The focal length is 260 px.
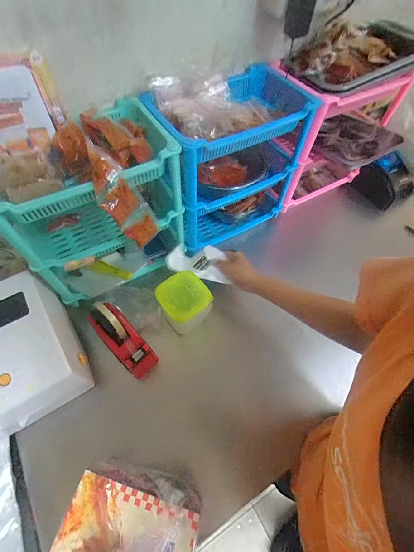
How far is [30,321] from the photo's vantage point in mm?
421

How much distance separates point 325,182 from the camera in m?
0.860

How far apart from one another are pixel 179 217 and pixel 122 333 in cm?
26.1

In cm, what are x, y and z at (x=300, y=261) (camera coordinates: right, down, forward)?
(36.8, -5.6, 103.2)

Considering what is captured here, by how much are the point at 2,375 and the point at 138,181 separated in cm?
36.5

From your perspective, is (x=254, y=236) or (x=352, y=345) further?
(x=254, y=236)

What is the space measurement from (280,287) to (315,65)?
0.485m

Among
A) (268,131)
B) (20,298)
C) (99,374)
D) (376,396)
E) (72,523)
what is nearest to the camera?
(376,396)

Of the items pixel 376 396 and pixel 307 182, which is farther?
pixel 307 182

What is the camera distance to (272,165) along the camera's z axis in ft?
2.152

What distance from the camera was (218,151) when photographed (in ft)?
1.528

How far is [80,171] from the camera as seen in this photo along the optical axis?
44.9 cm

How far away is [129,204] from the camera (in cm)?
44.0

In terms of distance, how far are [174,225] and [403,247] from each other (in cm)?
94.1

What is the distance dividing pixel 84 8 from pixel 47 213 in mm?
294

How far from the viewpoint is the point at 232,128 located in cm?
47.0

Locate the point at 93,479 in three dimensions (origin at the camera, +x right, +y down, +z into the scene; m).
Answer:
(-0.162, 0.290, 0.377)

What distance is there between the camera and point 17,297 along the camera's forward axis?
0.440 m

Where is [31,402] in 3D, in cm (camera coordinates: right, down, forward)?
(-27.1, 19.6, 40.9)

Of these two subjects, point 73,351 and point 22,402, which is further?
point 73,351

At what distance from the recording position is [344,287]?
1.131 m

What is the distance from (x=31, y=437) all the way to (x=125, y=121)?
1.974ft

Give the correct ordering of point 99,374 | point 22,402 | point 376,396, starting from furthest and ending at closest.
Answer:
point 99,374, point 22,402, point 376,396
